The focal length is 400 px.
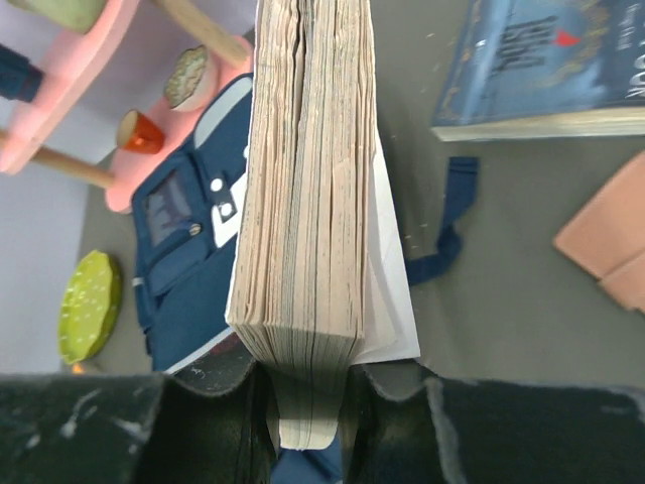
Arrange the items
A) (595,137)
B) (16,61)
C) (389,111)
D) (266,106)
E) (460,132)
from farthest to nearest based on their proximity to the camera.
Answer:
(16,61)
(389,111)
(460,132)
(595,137)
(266,106)

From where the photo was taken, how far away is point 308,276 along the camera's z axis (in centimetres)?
8.0

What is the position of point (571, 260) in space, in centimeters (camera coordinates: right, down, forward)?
(16.8, 1.0, 26.4)

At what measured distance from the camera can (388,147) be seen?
386 mm

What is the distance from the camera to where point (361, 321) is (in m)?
0.079

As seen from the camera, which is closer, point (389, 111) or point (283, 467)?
point (283, 467)

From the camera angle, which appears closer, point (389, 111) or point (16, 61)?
point (389, 111)

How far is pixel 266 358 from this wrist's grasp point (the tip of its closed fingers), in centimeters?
6.2

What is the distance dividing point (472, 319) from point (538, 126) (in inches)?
5.88

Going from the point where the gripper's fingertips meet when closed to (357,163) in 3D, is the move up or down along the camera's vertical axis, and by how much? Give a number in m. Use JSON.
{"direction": "up", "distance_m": 0.039}

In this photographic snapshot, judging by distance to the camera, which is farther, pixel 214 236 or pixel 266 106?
pixel 214 236

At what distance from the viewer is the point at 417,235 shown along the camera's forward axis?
34.2 cm

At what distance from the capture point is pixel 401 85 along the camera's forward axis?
0.396 metres

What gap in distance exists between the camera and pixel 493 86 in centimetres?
30.9

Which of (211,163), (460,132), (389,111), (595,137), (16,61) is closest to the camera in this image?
(595,137)

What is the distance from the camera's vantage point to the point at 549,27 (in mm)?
298

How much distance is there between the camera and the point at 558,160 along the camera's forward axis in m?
0.285

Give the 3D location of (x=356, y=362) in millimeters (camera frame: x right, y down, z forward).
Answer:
(8, 26, 88)

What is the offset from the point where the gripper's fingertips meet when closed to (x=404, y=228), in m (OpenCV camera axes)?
(0.077, -0.035, 0.203)

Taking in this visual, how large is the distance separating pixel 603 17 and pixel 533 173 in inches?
4.55

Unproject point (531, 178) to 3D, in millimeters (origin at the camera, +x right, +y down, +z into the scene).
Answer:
(157, -50, 295)

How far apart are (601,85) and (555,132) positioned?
39mm

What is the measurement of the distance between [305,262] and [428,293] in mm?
259

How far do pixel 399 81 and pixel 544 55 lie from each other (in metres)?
0.141

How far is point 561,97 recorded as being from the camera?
27.3 centimetres

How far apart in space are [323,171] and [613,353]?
0.247 meters

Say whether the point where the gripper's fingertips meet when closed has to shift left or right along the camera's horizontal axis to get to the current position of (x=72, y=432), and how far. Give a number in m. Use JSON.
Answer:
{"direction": "left", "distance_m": 0.022}
